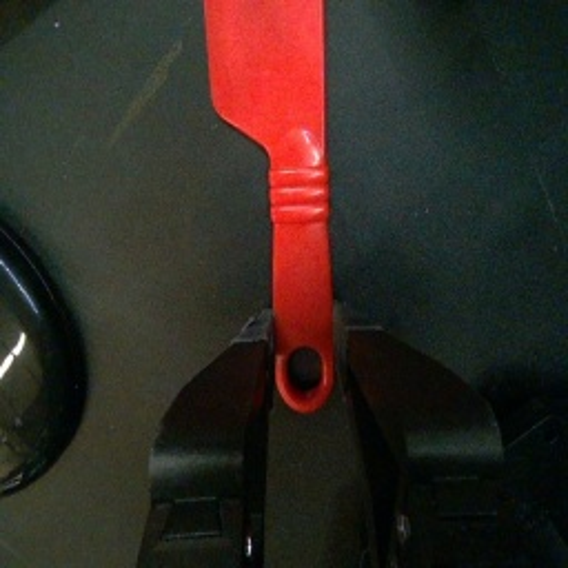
the camera and point [47, 203] more than 30 cm apart? Yes or no?
No.
Tell me the distance between point [429, 345] and point [1, 420].
17.9 cm.
How far off is point [429, 345] from whoever took this picture?
15.0 cm.
